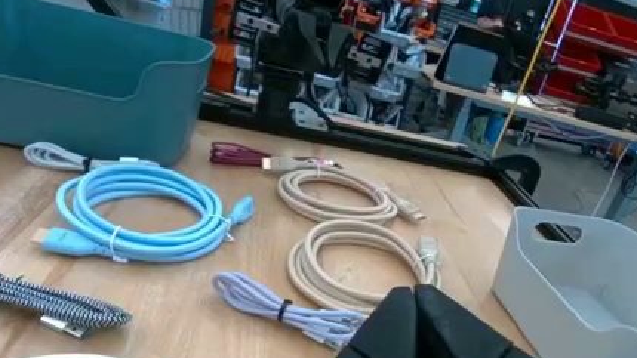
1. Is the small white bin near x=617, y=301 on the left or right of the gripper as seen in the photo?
right
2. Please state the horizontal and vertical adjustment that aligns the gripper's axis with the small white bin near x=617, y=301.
0.236 m right and 0.179 m down
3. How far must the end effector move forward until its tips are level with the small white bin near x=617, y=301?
0.311 m
